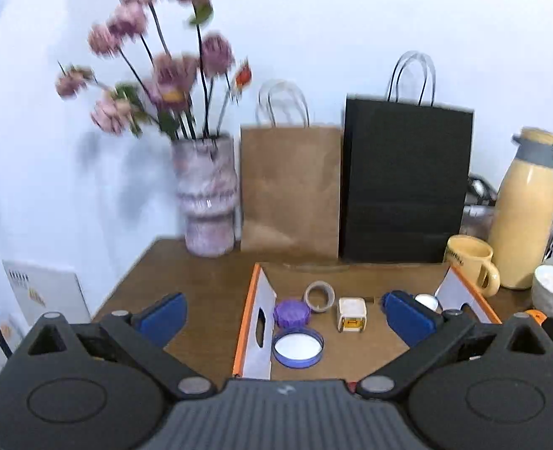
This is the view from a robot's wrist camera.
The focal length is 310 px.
| depth reading for pixel x=219, y=336 | 43 cm |
| pixel x=538, y=180 depth value | 42 cm |
| 3D dist pixel x=334, y=142 to pixel x=538, y=180 | 42 cm |
| lens-to-pixel x=137, y=348 distance | 7 cm |
| pixel x=249, y=42 z-depth | 58 cm |
| pixel x=206, y=262 range from camera | 63 cm |
| distance camera to pixel x=426, y=227 | 59 cm |
